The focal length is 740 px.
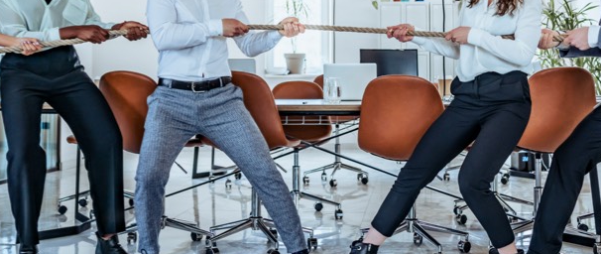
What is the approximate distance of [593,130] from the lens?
9.37 feet

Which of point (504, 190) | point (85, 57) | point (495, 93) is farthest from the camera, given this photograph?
point (85, 57)

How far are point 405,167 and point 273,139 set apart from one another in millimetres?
1015

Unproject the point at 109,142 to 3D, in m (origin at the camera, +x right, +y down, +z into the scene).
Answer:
(-0.83, 0.07, 3.32)

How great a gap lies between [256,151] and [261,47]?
548mm

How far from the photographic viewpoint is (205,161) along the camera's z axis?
8503 millimetres

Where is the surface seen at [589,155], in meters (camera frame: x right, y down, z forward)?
(1.14, 0.11, 2.86)

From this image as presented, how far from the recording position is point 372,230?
10.4 ft

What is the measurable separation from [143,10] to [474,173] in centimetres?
844

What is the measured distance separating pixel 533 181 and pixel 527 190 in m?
0.82

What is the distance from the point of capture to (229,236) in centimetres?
427

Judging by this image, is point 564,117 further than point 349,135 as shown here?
No

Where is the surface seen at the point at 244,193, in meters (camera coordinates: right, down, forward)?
(-0.44, 0.53, 5.97)

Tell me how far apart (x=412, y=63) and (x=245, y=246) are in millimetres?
3808

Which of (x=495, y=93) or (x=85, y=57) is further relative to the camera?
(x=85, y=57)

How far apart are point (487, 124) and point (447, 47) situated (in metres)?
0.51

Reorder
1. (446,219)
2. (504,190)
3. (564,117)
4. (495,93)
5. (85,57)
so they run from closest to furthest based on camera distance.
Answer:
(495,93), (564,117), (446,219), (504,190), (85,57)

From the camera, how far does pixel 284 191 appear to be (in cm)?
321

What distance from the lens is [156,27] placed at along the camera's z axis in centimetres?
316

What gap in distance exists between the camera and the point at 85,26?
323 cm

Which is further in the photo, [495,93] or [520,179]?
[520,179]

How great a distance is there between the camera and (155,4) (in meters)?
3.17

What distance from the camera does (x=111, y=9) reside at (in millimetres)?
10576
